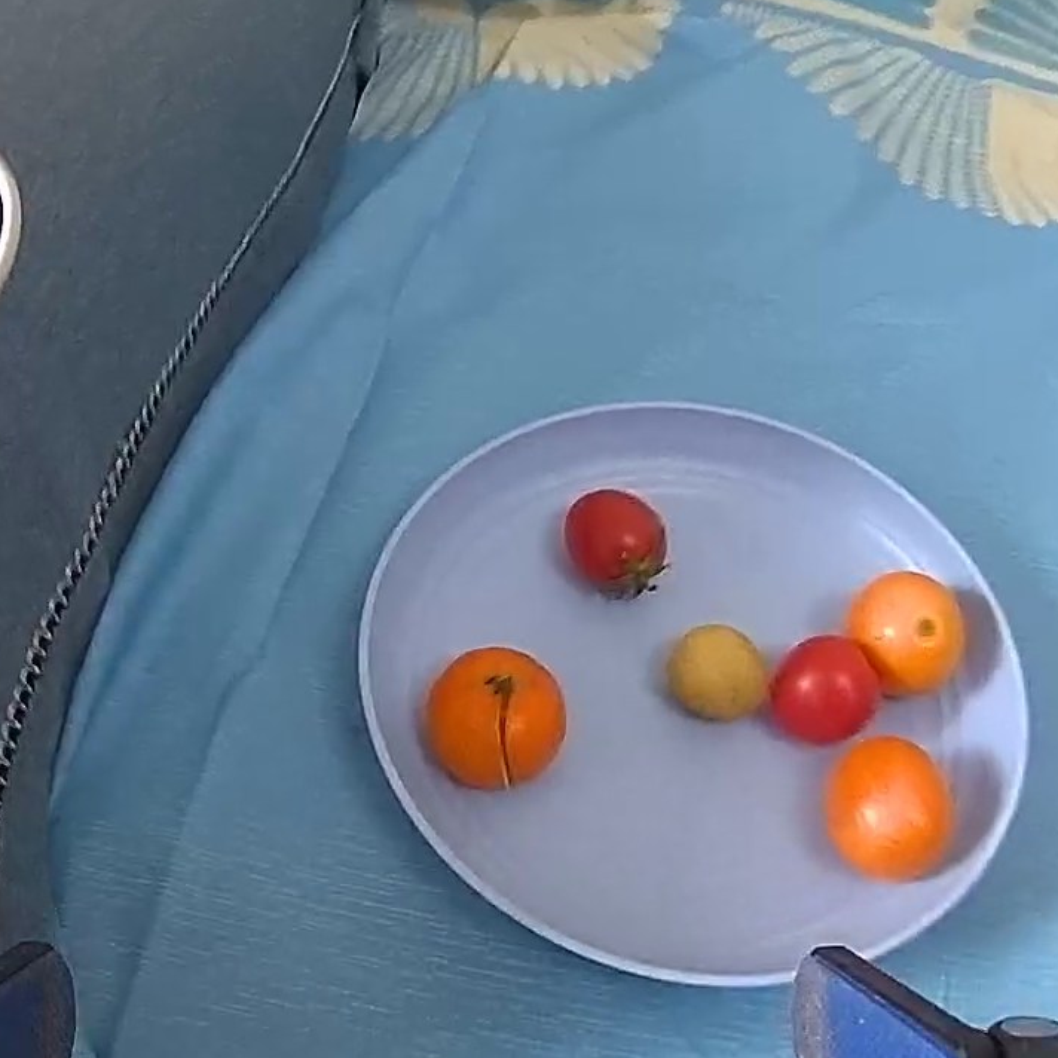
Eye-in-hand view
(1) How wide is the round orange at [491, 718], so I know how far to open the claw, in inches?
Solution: 1.4 inches
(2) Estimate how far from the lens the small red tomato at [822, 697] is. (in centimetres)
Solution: 28.9 centimetres
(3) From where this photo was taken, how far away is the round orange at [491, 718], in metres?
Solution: 0.281 metres
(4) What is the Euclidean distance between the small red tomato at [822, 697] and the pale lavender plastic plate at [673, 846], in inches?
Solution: 2.3 inches
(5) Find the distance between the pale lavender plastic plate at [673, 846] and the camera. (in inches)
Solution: 11.3 inches
